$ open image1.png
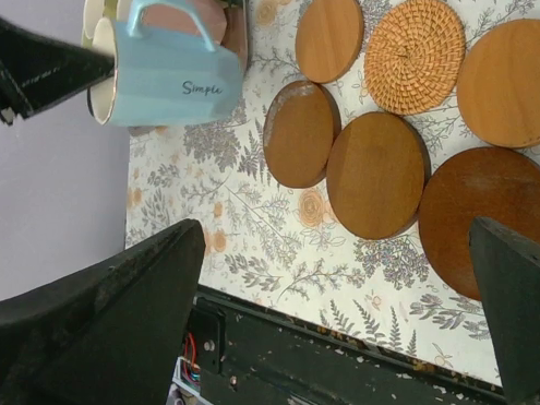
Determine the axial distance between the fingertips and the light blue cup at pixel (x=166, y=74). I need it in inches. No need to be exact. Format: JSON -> {"answer_in": 8}
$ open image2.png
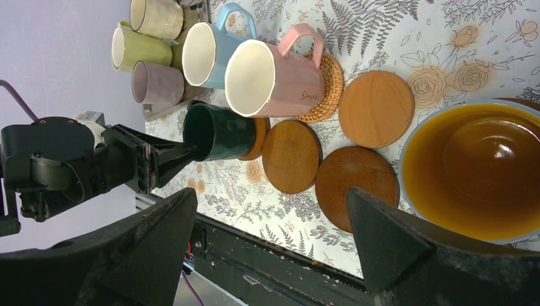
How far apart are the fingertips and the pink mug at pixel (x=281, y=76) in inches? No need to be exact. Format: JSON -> {"answer_in": 6}
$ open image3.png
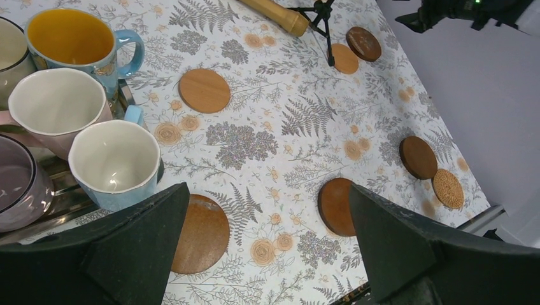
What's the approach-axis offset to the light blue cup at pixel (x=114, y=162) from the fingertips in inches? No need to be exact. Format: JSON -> {"answer_in": 4}
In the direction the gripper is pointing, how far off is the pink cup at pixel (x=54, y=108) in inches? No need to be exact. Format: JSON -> {"answer_in": 6}
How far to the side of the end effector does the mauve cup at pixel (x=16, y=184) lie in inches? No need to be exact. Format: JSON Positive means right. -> {"right_in": -12}
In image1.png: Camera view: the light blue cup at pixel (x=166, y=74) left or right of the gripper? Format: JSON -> {"answer": "left"}
